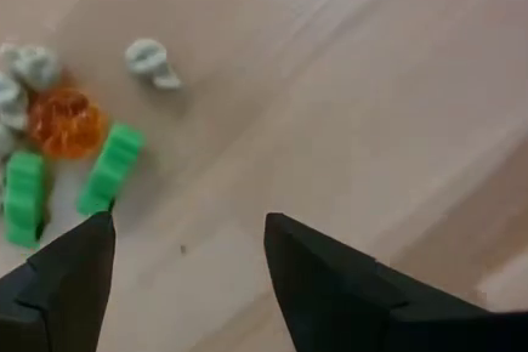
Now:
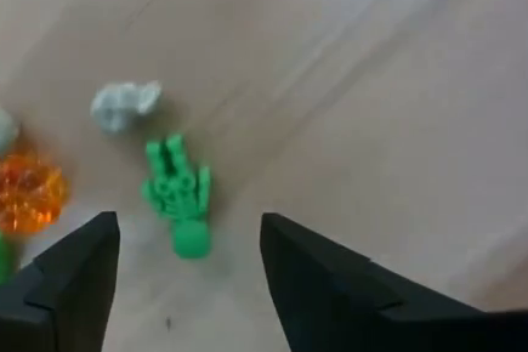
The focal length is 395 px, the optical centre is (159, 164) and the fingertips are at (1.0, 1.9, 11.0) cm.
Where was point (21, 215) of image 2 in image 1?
[65, 140]
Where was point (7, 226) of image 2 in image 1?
[54, 149]
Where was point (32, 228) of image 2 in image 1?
[74, 153]
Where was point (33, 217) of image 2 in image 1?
[75, 143]
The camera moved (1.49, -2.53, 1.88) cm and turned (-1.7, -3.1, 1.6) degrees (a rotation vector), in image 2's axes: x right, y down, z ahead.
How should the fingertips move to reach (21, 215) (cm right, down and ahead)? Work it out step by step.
In image 1: (65, 140)
Lens distortion: small
Without the rotation = (65, 140) rotated by (1.7, 3.1, -1.6) degrees = (86, 131)
Parallax in y = 131 − 215 = -84 px
Pixels from centre = 131 − 164 = -33 px
Depth = (focal length × move down − pixels from centre × move ahead) / parallax = (395 × (-2.53) − (-33) × 1.88) / (-84) = (-999.35 − (-62.04)) / (-84) = -937.31 / (-84) = 11.2 cm
Right of the camera = (x − centre x) × depth / focal length = (21 − 159) × 11.2 / 395 = -3.9 cm
Down from the camera = (y − centre y) × depth / focal length = (215 − 164) × 11.2 / 395 = 1.4 cm
Offset = (right, down, depth) − fingertips = (-3.9, 1.4, 11.2) − (1.0, 1.9, 11.0) = (-4.9, -0.5, 0.2) cm
Would the fingertips close on that exact spot? maybe
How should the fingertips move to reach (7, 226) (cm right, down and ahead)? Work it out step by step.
In image 1: (54, 149)
Lens distortion: small
Without the rotation = (54, 149) rotated by (1.7, 3.1, -1.6) degrees = (76, 140)
Parallax in y = 140 − 226 = -86 px
Pixels from centre = 140 − 164 = -24 px
Depth = (focal length × move down − pixels from centre × move ahead) / parallax = (395 × (-2.53) − (-24) × 1.88) / (-86) = (-999.35 − (-45.12)) / (-86) = -954.23 / (-86) = 11.1 cm
Right of the camera = (x − centre x) × depth / focal length = (7 − 159) × 11.1 / 395 = -4.3 cm
Down from the camera = (y − centre y) × depth / focal length = (226 − 164) × 11.1 / 395 = 1.7 cm
Offset = (right, down, depth) − fingertips = (-4.3, 1.7, 11.1) − (1.0, 1.9, 11.0) = (-5.3, -0.2, 0.1) cm
Would the fingertips close on that exact spot? no
